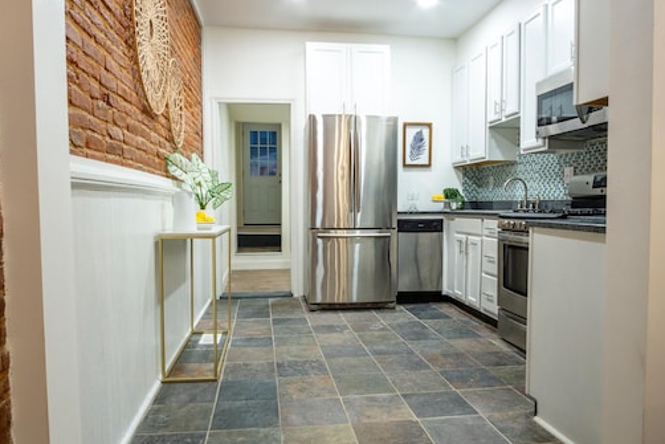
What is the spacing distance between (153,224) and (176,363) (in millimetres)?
960

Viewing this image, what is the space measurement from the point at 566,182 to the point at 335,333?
2040 millimetres

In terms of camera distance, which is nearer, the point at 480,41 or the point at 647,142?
the point at 647,142

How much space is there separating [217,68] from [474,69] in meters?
2.61

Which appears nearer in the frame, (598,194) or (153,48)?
(153,48)

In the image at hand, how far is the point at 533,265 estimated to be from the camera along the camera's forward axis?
1812 millimetres

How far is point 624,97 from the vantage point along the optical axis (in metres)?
1.24

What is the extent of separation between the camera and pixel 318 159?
352cm

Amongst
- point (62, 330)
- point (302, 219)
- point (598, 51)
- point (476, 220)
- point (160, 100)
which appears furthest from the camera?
point (302, 219)

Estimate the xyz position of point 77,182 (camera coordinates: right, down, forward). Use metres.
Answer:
(-0.78, -0.12, 1.15)

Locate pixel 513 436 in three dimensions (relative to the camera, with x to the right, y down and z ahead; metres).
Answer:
(0.78, 0.92, 1.74)

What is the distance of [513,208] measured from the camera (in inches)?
143

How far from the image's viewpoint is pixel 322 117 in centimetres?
350

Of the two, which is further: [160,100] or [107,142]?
[160,100]

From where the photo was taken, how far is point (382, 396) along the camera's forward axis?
6.76 ft

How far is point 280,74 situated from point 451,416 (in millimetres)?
3397

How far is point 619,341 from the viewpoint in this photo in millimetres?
1301

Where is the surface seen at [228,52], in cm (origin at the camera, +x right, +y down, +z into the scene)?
(-109, -177, 387)

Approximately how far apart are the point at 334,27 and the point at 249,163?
9.28ft

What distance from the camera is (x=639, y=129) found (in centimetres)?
119

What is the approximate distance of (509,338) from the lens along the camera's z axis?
9.04 feet

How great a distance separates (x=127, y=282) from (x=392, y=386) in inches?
57.9

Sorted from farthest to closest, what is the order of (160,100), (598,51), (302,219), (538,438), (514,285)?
(302,219) → (514,285) → (160,100) → (538,438) → (598,51)
